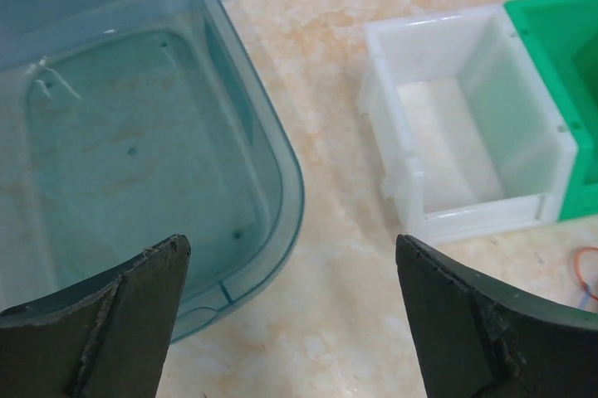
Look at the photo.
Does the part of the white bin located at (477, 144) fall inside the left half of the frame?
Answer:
no
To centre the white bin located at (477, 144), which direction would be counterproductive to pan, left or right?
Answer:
left
